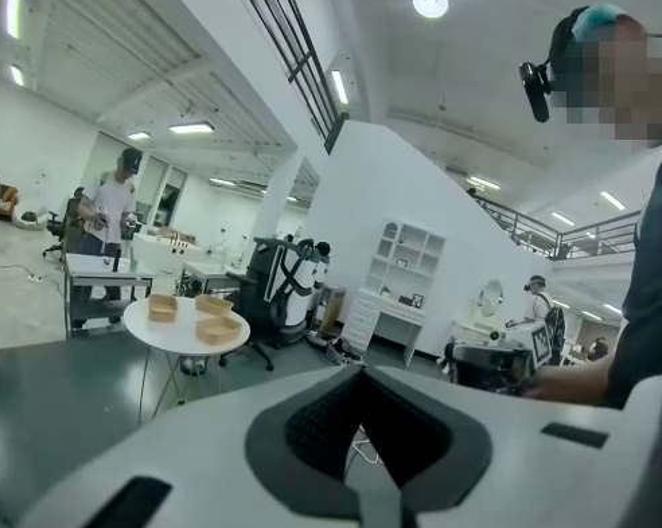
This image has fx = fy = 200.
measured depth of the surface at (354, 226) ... 10.4 feet
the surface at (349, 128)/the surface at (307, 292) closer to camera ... The surface at (307, 292)
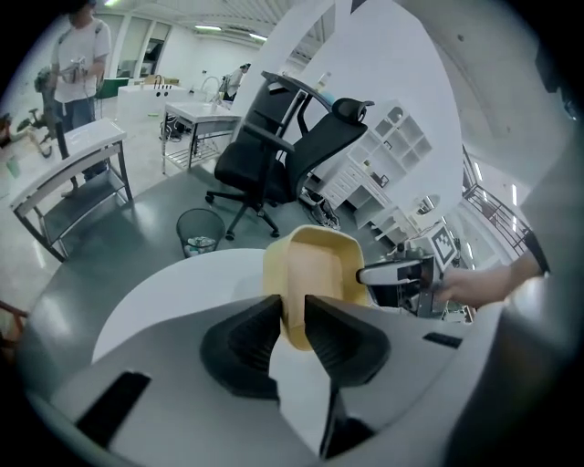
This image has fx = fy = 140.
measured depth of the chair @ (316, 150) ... 2.3 feet
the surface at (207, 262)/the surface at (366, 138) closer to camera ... The surface at (207, 262)
